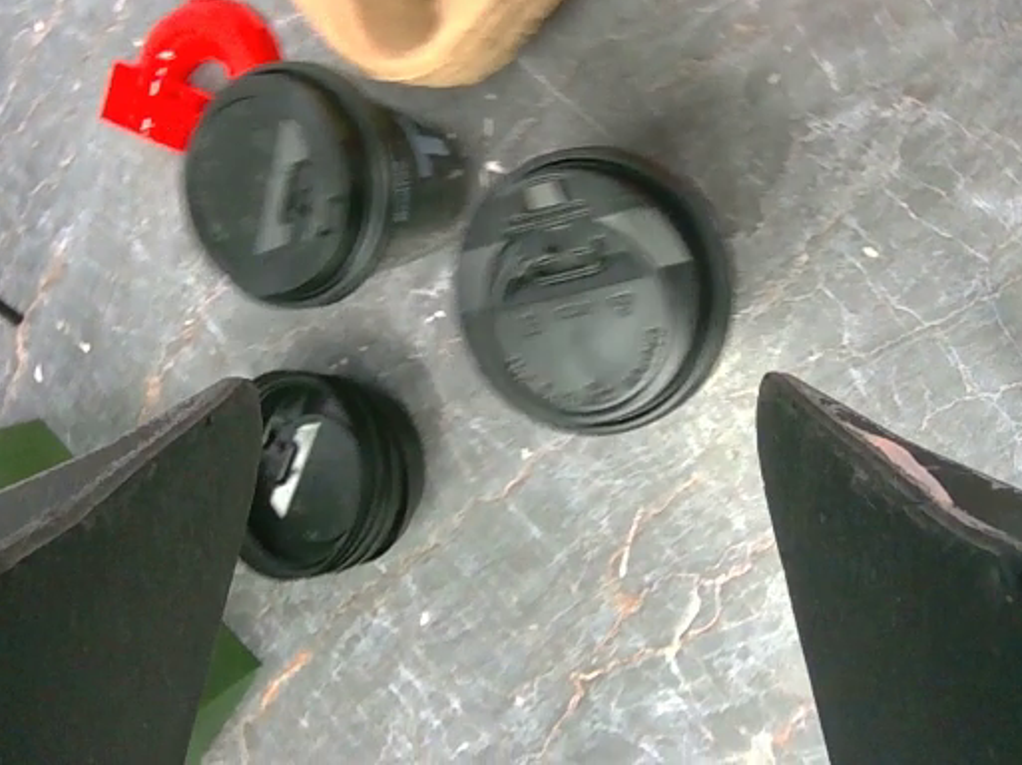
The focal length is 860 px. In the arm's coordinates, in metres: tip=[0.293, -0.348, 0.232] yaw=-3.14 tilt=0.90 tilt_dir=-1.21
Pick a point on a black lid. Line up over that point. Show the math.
Black lid: pixel (592, 275)
Where the gripper would land: (662, 332)
Offset right in the image ≈ -0.021 m
Offset up in the image ≈ 0.016 m
Image right, in the arm's axes = (cos(yaw), sin(yaw)) = (cos(-3.14), sin(-3.14)) = (-1.000, -0.002)
Image up, in the arm's axes = (-sin(yaw), cos(yaw)) = (0.002, -1.000)
Move = offset right × image right + offset up × image up = -0.021 × (-1.000, -0.002) + 0.016 × (0.002, -1.000) = (0.021, -0.016) m
New position = tip + move = (0.293, -0.348) + (0.021, -0.016) = (0.314, -0.364) m
Distance to move = √(0.021² + (-0.016)²) = 0.026 m
Lined up before the move (within 0.02 m)? 0.026 ≥ 0.02, so no
